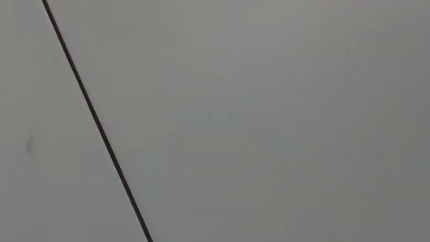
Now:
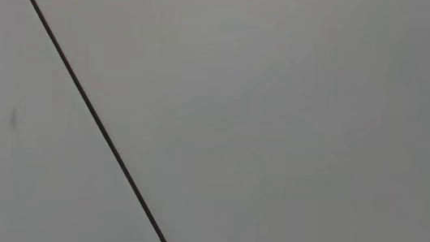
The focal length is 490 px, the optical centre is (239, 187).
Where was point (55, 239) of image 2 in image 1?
out of view
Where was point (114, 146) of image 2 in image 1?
[124, 176]
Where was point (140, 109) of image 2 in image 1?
[152, 141]
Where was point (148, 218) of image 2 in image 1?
out of view
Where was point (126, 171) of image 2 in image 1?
[133, 201]
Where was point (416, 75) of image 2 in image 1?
[421, 127]
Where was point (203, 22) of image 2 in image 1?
[218, 61]
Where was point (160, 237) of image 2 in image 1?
out of view
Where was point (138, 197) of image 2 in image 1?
[142, 228]
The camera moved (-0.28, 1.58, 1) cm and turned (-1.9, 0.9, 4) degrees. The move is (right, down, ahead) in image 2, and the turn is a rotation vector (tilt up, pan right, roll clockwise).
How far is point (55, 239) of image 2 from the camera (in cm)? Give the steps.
In image 1: out of view, so can't triangulate
Estimated depth ≈ 34.9 cm
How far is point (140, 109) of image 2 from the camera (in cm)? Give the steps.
In image 1: (152, 141)
Lens distortion: small
Without the rotation = (152, 141) rotated by (1.9, -0.9, -4) degrees = (140, 131)
Parallax in y = 131 - 109 = 22 px
Pixels from centre = 131 - 187 = -56 px
Depth = (focal length · move down - pixels from centre · move ahead) / parallax = (490 · 1.58 - (-56) · 1) / 22 = (774.2 - (-56)) / 22 = 830.2 / 22 = 37.7 cm
